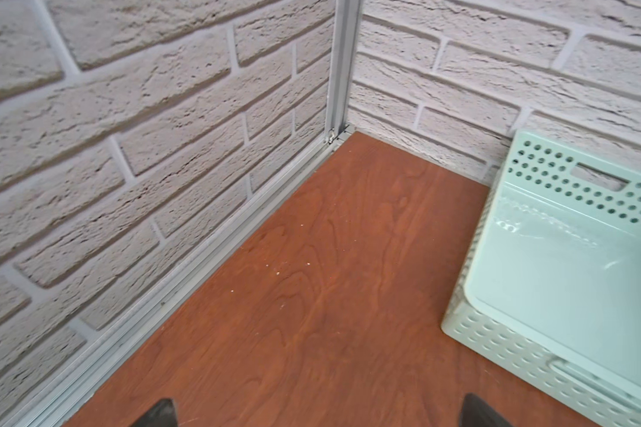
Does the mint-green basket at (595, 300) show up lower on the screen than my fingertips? No.
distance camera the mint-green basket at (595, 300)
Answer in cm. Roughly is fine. 36 centimetres.
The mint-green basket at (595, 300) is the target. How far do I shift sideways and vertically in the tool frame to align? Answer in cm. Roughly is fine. Right 34 centimetres / down 14 centimetres.
